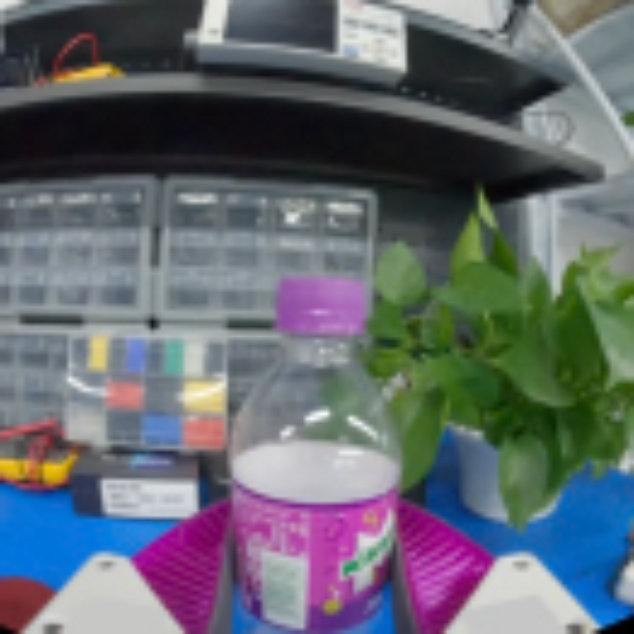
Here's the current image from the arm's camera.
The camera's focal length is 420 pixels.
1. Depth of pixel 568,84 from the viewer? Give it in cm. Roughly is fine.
57 cm or so.
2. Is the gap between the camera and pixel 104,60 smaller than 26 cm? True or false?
False
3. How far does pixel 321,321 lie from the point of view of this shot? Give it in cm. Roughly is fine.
The camera is 12 cm from pixel 321,321.
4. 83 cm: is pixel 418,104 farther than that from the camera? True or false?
False
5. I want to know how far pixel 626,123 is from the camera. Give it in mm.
Its depth is about 712 mm.
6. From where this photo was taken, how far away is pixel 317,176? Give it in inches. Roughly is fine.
27 in from the camera.
